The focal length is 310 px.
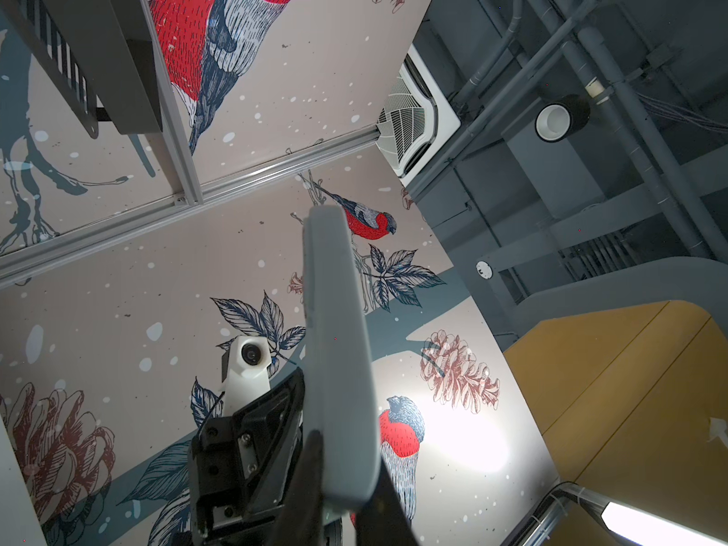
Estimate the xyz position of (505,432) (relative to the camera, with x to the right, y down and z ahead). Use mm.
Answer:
(350, 374, 813)

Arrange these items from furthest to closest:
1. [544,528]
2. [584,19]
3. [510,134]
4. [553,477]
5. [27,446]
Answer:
1. [510,134]
2. [584,19]
3. [553,477]
4. [544,528]
5. [27,446]

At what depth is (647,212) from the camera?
162.9 centimetres

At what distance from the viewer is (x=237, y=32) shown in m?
0.430

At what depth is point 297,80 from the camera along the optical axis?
580mm

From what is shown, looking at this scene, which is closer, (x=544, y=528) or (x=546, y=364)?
(x=544, y=528)

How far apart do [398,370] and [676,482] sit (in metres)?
1.042

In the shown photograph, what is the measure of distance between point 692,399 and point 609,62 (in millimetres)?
1314

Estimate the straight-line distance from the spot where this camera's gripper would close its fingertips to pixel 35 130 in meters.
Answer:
0.574

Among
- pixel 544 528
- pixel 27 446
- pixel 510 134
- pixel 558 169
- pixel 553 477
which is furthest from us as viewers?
pixel 510 134

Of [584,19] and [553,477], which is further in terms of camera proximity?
[584,19]

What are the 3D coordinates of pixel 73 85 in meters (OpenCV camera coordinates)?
(-0.237, -0.143, 0.227)

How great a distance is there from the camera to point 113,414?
545 millimetres

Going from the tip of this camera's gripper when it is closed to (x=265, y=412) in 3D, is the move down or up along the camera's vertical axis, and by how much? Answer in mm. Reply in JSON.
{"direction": "down", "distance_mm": 47}

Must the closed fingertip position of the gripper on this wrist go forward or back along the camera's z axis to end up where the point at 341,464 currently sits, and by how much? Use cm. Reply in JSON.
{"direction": "back", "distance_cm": 3.2}

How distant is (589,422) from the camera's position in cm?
108.2

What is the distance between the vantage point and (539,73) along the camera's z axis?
169.3 cm

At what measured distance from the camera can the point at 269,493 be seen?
0.191 meters

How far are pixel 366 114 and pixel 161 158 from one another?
517 millimetres

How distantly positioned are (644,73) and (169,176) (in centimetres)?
253.8

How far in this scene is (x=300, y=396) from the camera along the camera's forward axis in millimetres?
198

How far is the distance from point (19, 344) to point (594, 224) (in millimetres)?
2362

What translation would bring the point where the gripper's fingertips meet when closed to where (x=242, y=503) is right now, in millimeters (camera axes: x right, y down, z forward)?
(-72, 92, 101)

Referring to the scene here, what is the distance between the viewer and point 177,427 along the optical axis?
573 millimetres

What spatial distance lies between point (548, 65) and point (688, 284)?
1145 mm

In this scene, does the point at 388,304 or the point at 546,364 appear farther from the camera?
the point at 546,364

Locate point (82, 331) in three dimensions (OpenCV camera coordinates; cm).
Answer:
(-55.4, 10.8, 55.8)
